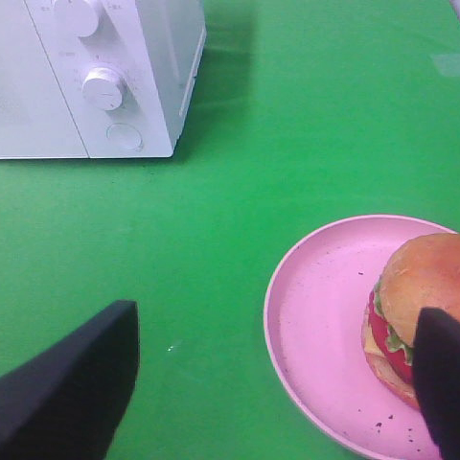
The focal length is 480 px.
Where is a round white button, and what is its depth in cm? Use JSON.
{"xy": [122, 134], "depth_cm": 49.4}
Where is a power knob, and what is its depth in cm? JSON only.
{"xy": [104, 86], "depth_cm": 43.7}
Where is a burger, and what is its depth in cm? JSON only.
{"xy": [456, 273], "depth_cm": 31.4}
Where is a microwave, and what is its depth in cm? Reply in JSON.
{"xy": [81, 79], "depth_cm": 44.8}
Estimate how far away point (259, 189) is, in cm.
50.7
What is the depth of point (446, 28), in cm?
70.9
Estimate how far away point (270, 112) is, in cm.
59.3
